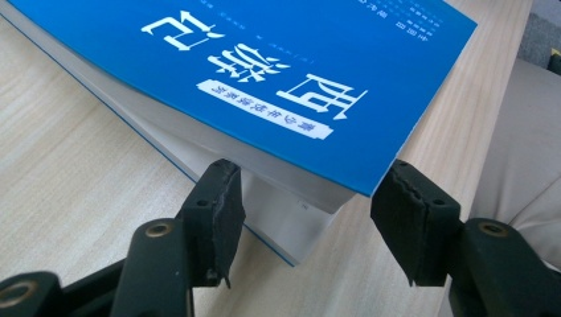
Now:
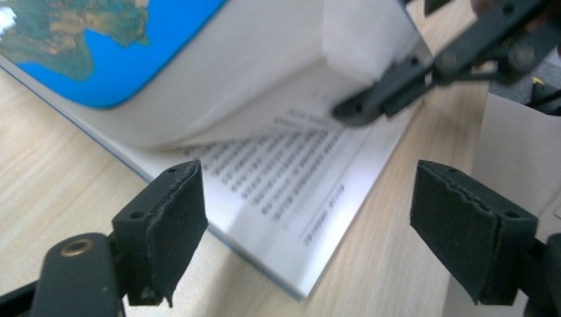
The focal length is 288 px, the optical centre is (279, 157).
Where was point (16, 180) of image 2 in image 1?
out of view
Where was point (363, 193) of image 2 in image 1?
hidden
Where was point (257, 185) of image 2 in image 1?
hidden
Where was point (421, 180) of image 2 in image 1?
on the gripper
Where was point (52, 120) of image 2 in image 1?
[31, 56]
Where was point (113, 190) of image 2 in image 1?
[101, 136]
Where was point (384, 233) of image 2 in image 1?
hidden
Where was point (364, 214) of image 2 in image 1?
hidden
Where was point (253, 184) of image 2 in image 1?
hidden
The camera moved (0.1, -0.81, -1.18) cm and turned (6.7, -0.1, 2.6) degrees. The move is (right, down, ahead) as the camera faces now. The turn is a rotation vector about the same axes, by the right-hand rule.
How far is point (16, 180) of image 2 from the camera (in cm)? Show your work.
In image 1: out of view, so can't triangulate
Depth ≈ 14.8 cm
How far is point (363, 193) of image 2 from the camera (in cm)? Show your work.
In image 1: hidden, so can't triangulate
Depth ≈ 17.4 cm
